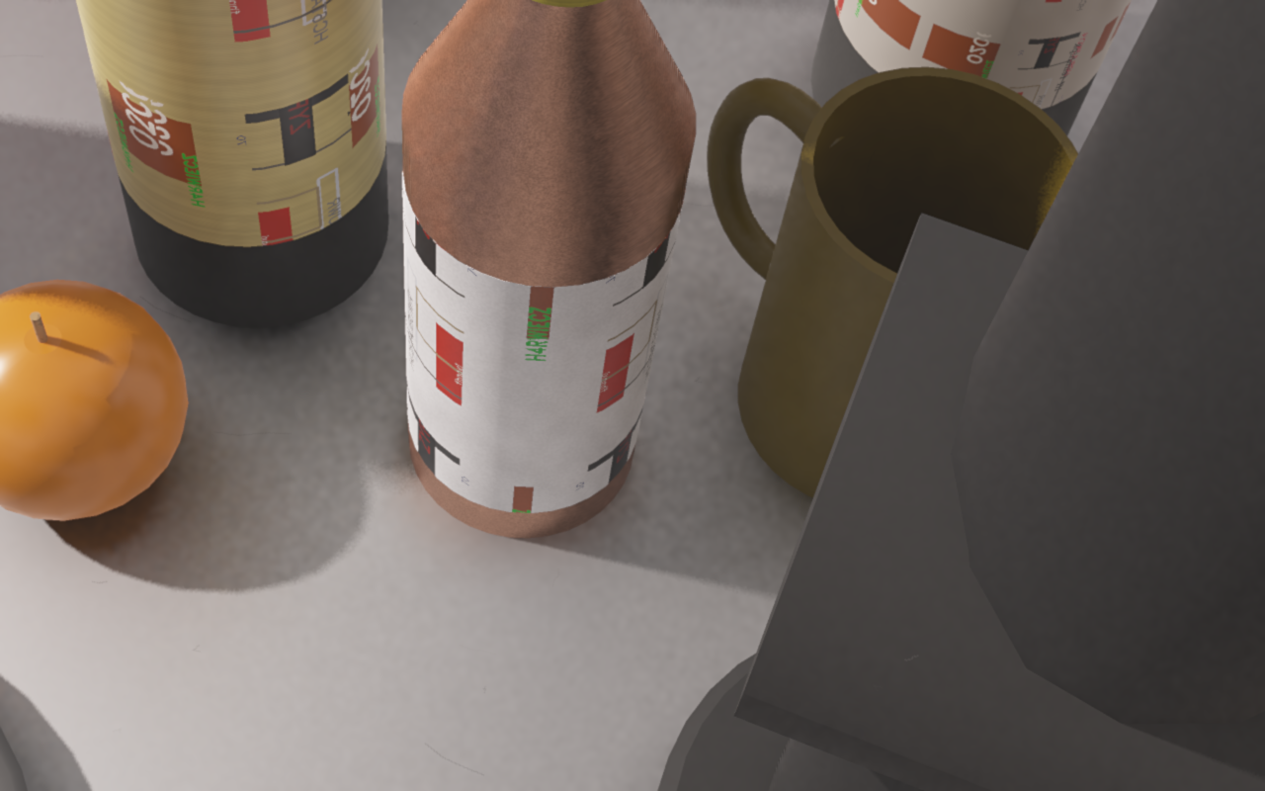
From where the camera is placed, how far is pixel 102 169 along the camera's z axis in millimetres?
542

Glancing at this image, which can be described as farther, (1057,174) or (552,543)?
(552,543)

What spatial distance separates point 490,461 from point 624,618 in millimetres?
60

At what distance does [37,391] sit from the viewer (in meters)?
0.435

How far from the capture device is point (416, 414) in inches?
18.42

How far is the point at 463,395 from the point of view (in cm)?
43.4

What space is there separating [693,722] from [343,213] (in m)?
0.172

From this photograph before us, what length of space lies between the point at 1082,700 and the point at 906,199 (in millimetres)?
260

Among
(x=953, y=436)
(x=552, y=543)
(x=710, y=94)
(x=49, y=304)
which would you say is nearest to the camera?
(x=953, y=436)

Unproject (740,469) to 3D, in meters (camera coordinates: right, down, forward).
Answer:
(0.031, 0.021, 0.508)

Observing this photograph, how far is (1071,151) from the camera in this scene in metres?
0.442

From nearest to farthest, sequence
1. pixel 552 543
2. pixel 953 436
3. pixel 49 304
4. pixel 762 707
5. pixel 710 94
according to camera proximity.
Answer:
pixel 953 436 < pixel 762 707 < pixel 49 304 < pixel 552 543 < pixel 710 94

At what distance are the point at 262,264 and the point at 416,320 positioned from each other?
0.082 meters

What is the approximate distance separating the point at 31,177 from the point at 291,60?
5.87 inches

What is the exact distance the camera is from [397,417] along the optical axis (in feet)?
1.659

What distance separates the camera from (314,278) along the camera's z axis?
0.506 m

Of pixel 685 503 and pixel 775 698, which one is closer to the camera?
pixel 775 698

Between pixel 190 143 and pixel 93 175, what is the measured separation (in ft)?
0.350

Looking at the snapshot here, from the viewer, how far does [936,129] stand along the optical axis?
1.536 feet

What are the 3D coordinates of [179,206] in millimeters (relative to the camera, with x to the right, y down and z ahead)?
(-121, -50, 472)

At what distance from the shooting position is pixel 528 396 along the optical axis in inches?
16.78

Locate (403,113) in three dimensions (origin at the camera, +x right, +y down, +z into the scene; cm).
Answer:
(-4.9, -6.1, 38.2)

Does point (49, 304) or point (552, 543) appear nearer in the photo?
point (49, 304)
